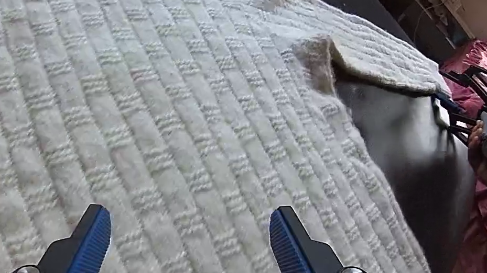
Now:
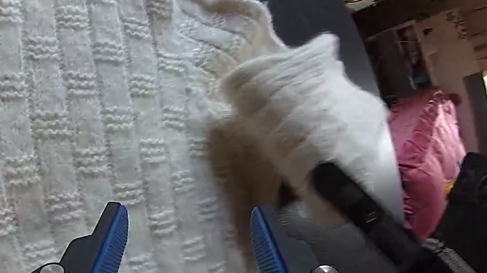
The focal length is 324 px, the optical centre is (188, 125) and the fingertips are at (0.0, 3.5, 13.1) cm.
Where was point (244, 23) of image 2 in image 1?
out of view
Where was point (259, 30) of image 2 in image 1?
out of view
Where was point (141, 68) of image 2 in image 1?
[212, 6]
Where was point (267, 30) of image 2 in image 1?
out of view
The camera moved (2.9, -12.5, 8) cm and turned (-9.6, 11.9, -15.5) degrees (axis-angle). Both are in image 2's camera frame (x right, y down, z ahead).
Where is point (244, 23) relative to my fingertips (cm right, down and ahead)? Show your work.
In image 1: out of view, so can't triangulate
Depth by eye ≈ 26.1 cm
Right of the camera ≈ 4.6 cm
Down from the camera ≈ -8.6 cm
From the fingertips = (right, down, depth) - fingertips = (4.6, -8.6, 26.1) - (0.0, 3.5, 13.1) = (4.6, -12.1, 13.0) cm
Would closing now pinch that exact spot? no
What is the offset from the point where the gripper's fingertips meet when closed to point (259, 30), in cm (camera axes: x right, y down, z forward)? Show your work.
In image 1: out of view, so can't triangulate
Depth by eye ≈ 27.1 cm
Right of the camera ≈ 6.2 cm
Down from the camera ≈ -8.4 cm
From the fingertips = (right, down, depth) - fingertips = (6.2, -8.4, 27.1) - (0.0, 3.5, 13.1) = (6.2, -11.9, 14.0) cm
Would closing now pinch that exact spot? no
